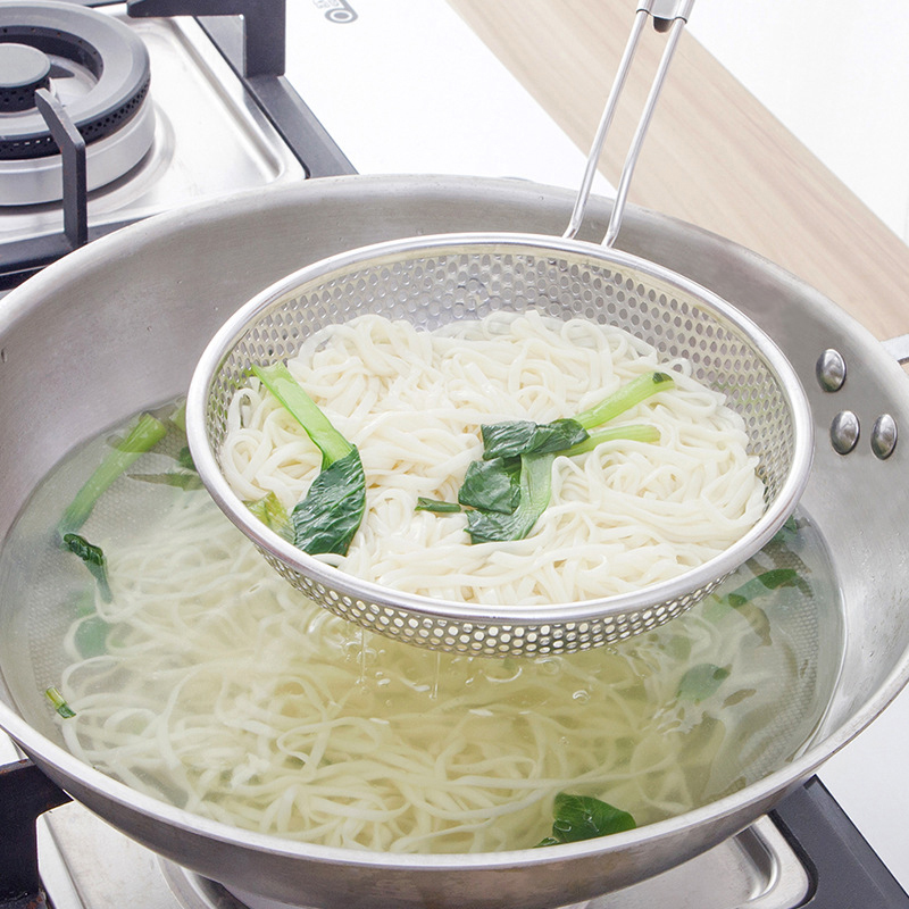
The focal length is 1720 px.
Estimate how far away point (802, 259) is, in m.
0.715
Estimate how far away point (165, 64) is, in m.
0.739
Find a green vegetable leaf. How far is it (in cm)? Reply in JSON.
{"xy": [334, 478], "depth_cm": 55.1}
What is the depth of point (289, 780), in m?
0.523
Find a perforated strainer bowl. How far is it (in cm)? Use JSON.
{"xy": [482, 293], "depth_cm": 61.7}
